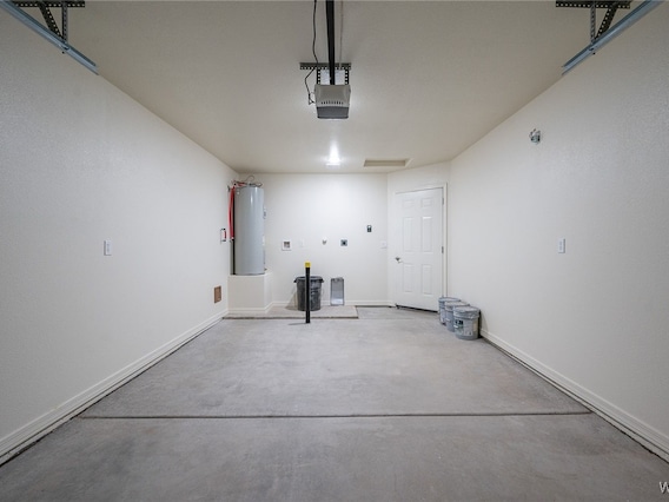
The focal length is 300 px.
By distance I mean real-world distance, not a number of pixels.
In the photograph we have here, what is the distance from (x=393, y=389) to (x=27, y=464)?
87.4 inches

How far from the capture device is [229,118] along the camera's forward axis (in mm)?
3205

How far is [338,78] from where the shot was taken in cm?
238

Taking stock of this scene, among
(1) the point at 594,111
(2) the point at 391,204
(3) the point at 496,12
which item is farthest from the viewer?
(2) the point at 391,204

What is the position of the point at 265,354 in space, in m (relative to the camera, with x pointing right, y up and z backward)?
(-0.73, -1.10, -3.28)

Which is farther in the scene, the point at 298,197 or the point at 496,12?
the point at 298,197

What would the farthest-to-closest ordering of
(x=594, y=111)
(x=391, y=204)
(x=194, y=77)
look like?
(x=391, y=204)
(x=194, y=77)
(x=594, y=111)

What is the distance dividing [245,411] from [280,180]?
14.1 ft

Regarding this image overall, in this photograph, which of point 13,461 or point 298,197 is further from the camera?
point 298,197

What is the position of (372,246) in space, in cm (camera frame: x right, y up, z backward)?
(74, 8, -568)

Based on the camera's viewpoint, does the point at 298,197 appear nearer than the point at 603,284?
No

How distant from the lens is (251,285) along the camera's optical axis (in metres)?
5.10

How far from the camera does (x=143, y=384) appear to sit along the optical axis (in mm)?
2614

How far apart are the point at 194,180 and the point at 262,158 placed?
1.11 m

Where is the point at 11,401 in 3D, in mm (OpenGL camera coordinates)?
(-1796, -838, -1781)

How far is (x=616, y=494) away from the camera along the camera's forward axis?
135 centimetres

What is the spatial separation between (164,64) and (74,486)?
8.55 ft

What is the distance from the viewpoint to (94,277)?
2.39 meters

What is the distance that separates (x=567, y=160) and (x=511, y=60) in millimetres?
886

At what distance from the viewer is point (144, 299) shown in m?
2.96

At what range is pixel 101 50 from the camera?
2.13 meters

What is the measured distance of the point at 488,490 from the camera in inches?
55.0

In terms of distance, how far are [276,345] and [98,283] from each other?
1.81m
